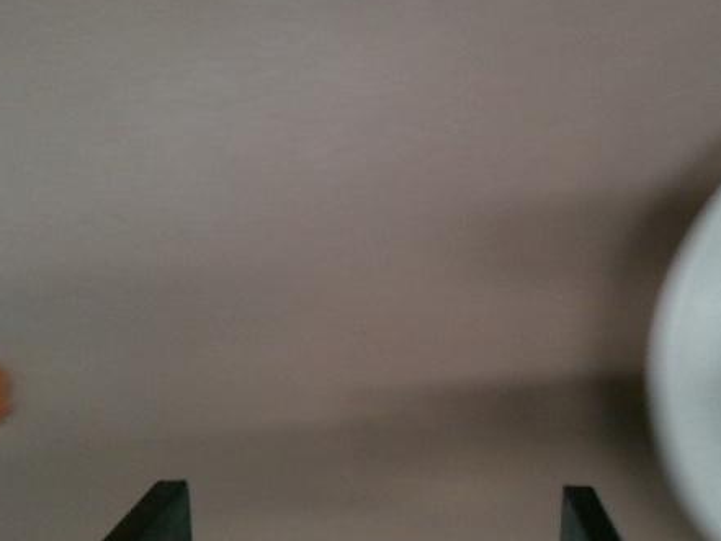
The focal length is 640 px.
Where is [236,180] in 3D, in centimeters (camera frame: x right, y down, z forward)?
(-4.8, -3.5, 25.3)

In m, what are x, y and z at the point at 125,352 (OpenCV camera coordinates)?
(-0.099, 0.035, 0.279)

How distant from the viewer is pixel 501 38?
220 mm

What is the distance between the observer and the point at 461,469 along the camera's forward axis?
0.838 feet

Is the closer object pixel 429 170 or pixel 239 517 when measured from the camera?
pixel 429 170

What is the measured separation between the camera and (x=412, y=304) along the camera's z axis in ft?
0.808

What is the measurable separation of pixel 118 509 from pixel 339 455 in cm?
10.9

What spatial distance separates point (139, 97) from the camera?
0.835ft

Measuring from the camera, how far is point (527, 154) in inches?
8.86

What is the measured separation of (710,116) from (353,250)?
137 mm

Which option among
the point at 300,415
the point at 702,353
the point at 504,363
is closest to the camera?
the point at 702,353

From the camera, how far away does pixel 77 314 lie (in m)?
0.281

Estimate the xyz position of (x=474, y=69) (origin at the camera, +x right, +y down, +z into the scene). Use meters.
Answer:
(0.041, -0.072, 0.224)

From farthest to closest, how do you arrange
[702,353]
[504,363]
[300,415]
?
[300,415] > [504,363] > [702,353]

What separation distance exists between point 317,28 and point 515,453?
0.180 m

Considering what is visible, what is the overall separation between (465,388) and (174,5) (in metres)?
0.184

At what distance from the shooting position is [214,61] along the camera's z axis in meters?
0.245

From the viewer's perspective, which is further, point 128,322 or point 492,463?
point 128,322

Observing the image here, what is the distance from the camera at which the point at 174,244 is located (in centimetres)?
26.4

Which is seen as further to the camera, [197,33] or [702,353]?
[197,33]

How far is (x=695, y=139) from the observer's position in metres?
0.210

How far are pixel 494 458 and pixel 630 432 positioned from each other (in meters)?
0.054

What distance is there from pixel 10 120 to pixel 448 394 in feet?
0.686
